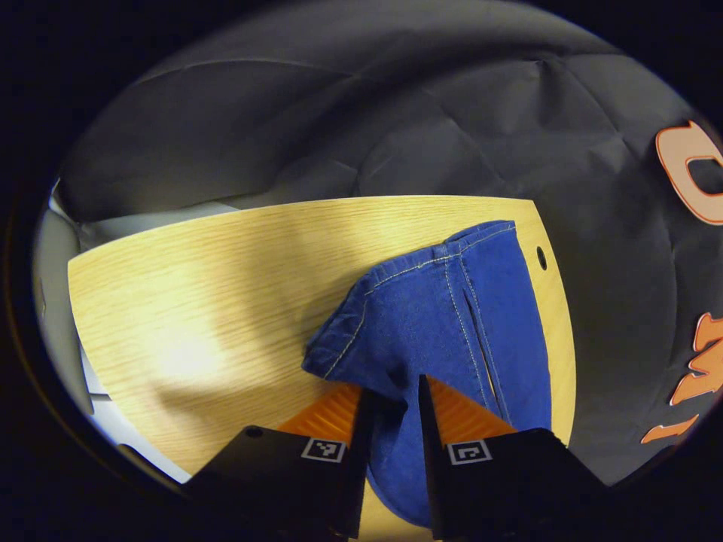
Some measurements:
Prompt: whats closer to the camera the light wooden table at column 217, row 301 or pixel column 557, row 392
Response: The light wooden table at column 217, row 301 sits closer.

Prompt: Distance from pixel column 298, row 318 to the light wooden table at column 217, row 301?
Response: approx 1.9 inches

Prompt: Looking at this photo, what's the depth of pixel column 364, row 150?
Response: The depth is 22.4 inches.

